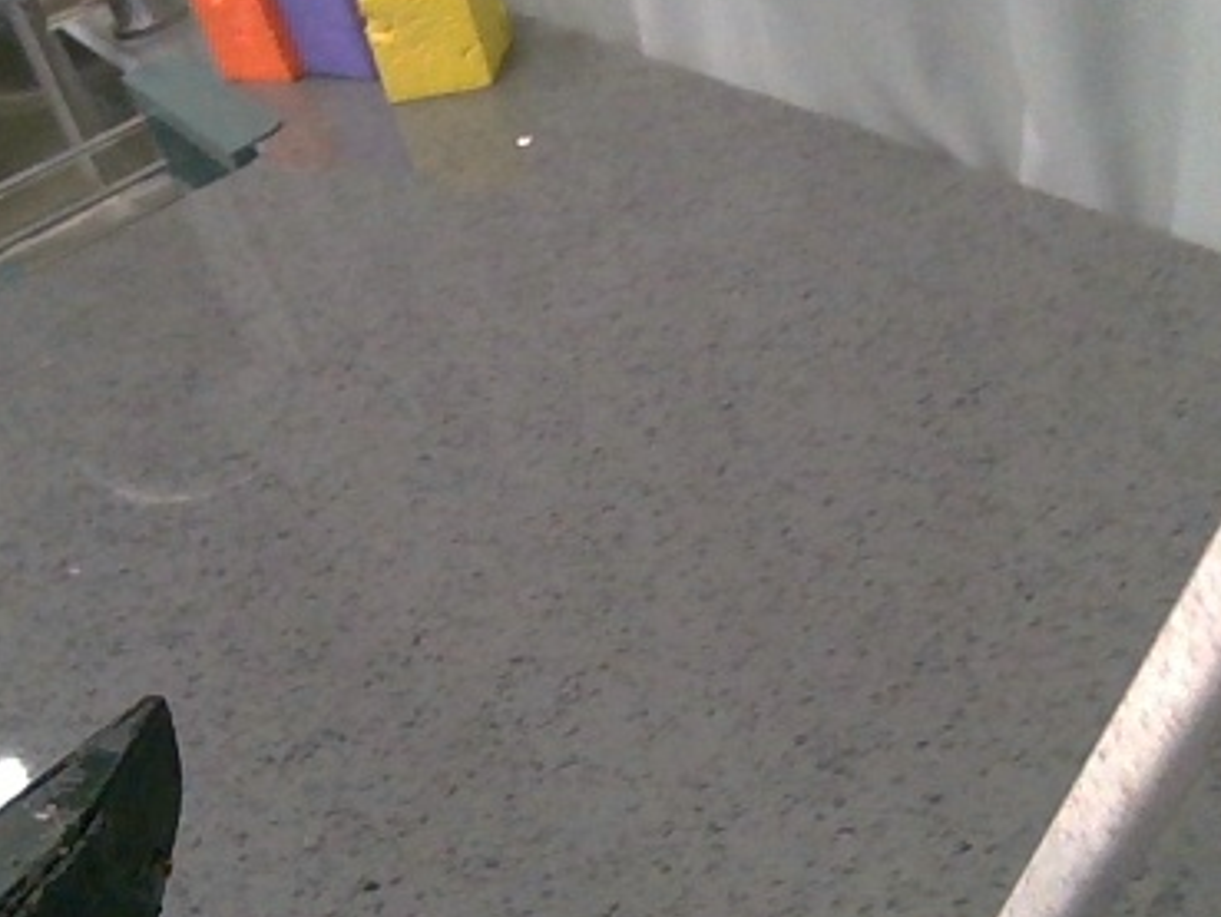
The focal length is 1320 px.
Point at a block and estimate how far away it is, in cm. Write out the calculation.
Position in the image: (431, 1)
Opposite edges: (367, 37), (502, 3)
Span in the image = √((502 − 367)² + (37 − 3)²) = 139 px
Real span ≈ 7.4 cm
Depth = focal length × real span / span in the image = 1320 × 7.4 / 139 = 70.3 cm
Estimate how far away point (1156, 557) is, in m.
0.354
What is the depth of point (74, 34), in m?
0.892
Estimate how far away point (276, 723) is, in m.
0.381
